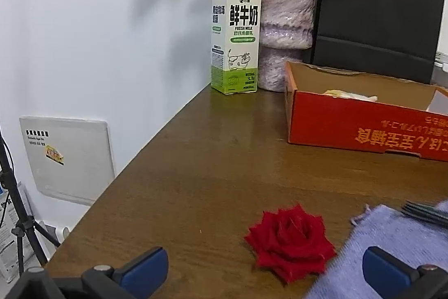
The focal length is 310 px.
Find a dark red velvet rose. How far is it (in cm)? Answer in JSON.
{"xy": [288, 241], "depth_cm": 20.0}
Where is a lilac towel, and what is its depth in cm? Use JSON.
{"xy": [341, 293], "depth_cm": 18.6}
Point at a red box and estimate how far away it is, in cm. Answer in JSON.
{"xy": [418, 119], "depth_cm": 36.4}
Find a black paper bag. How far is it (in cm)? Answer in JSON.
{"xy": [379, 7], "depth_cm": 50.8}
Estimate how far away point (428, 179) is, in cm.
34.9
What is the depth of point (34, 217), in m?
1.075
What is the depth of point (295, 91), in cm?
35.9
